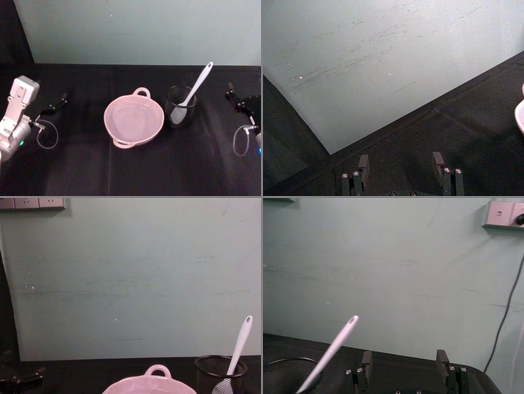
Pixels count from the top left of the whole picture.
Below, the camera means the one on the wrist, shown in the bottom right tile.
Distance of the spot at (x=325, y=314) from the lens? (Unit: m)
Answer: 0.802 m from the camera.
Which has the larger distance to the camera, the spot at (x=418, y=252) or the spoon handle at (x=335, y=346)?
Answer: I'd go with the spot at (x=418, y=252).
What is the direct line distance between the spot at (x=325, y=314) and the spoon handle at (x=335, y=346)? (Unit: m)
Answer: Roughly 0.619 m.
